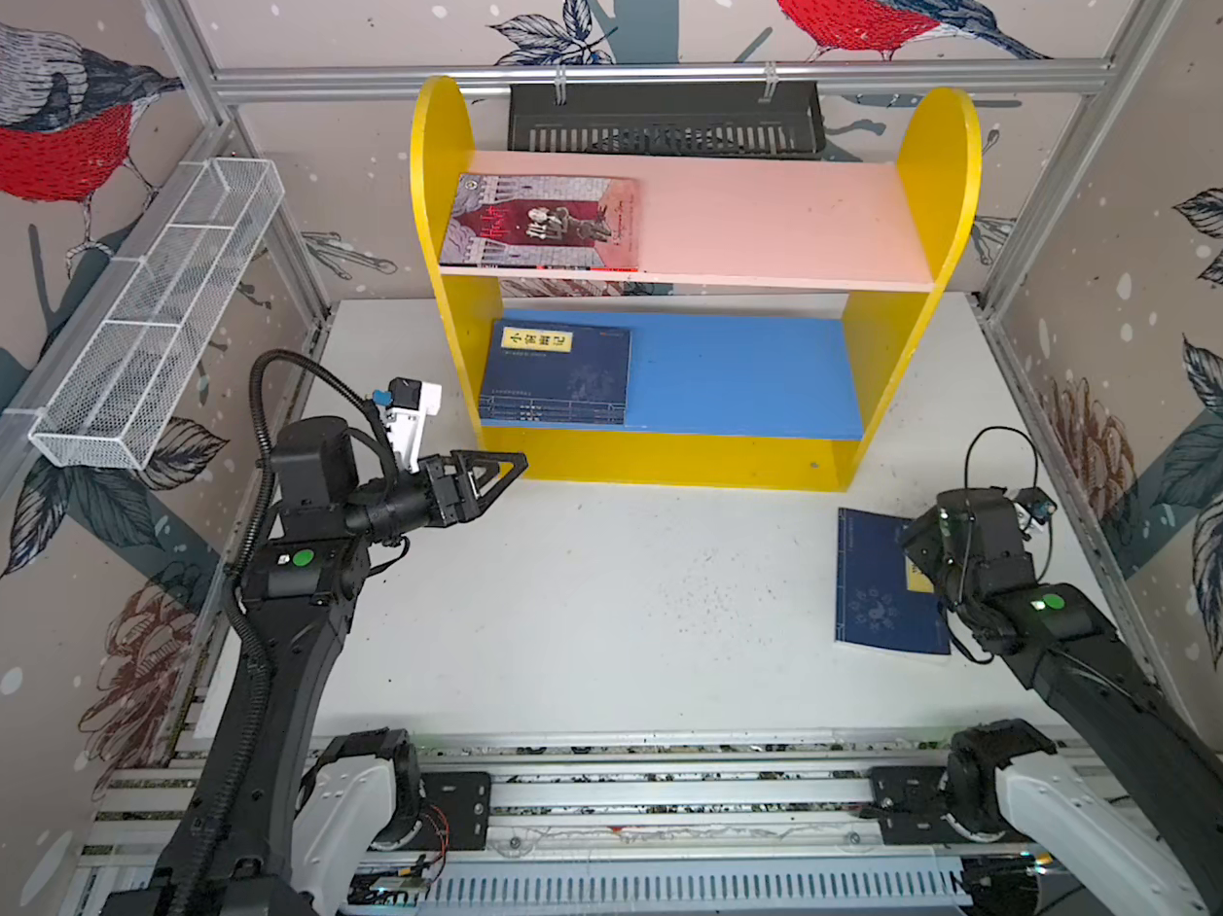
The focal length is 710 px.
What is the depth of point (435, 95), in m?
0.66
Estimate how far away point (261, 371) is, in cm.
59.0
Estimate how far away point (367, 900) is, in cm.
72.3
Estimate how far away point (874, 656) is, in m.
0.84
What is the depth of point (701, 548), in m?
0.94
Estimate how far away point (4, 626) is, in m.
0.65
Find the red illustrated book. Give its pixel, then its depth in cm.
(498, 220), 73.3 cm
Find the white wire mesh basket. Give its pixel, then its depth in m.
(125, 390), 0.722 m
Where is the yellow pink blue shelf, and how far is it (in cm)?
(772, 303), 121.4 cm
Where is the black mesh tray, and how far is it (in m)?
(596, 120), 0.974 m
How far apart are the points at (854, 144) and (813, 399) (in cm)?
39.9
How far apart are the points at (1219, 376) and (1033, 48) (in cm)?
47.4
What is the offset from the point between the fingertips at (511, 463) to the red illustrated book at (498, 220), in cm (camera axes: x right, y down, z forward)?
-1.3, -25.2, -0.2
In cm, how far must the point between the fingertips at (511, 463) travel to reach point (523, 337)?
24.7
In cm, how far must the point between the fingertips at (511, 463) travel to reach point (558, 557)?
24.9
